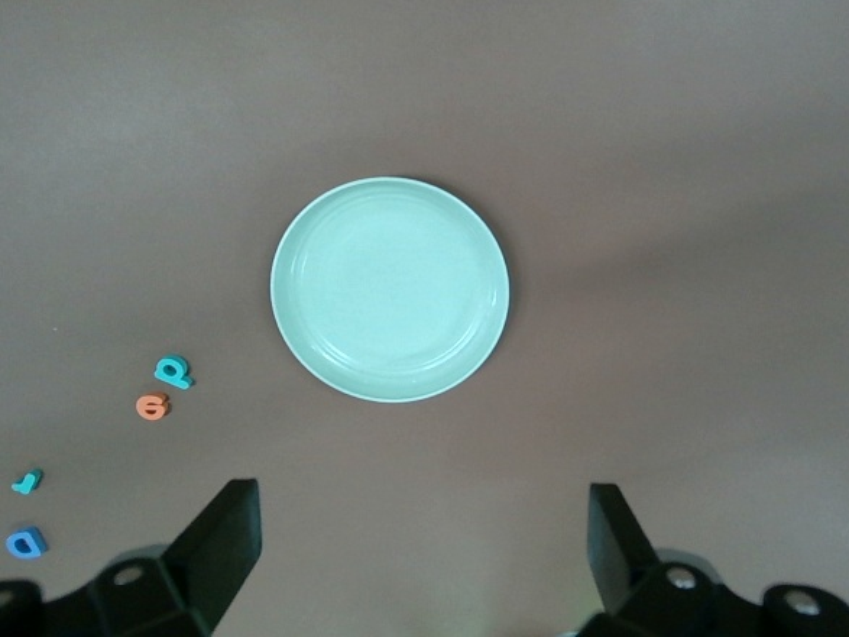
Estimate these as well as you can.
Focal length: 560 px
To grab the blue plate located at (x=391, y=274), do I steer left or right? Answer: left
Ignoring left-right and up-down, how far ahead of the fingers along the approach axis is the blue plate? In cm, please. Round it. Answer: 33 cm
In the picture from the camera on the wrist, what's the up/down difference between the blue plate and the gripper's direction line? In cm, please. Round it. Answer: 4 cm up
